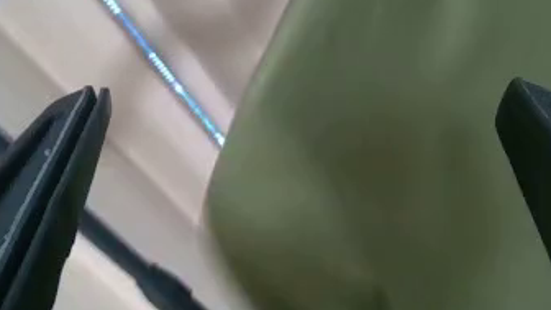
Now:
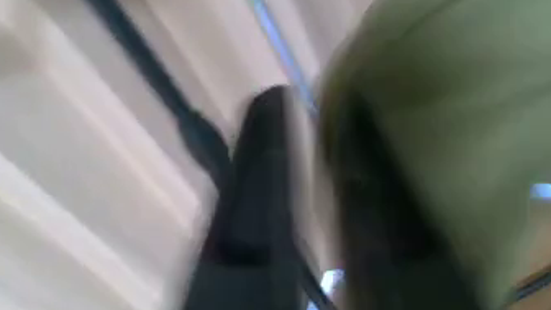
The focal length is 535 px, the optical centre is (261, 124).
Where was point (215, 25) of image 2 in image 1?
[179, 158]
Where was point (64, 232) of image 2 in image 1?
out of view
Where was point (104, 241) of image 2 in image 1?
out of view
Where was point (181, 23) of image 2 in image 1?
[146, 162]
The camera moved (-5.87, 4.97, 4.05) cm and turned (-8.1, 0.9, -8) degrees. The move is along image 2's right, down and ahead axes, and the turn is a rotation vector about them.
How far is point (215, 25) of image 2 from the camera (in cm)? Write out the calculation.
In image 1: (179, 158)
Lens distortion: small
With the camera's turn undone = (179, 158) rotated by (8.1, -0.9, 8) degrees = (172, 70)
Shift in y = 70 - 25 = 45 px
Pixels from centre = 70 - 124 = -54 px
Depth = (focal length · move down - pixels from centre · move ahead) / shift = (535 · 4.97 - (-54) · 4.05) / 45 = (2658.95 - (-218.7)) / 45 = 2877.65 / 45 = 63.9 cm
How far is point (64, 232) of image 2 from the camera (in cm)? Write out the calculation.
In image 1: out of view, so can't triangulate
Depth ≈ 79.3 cm
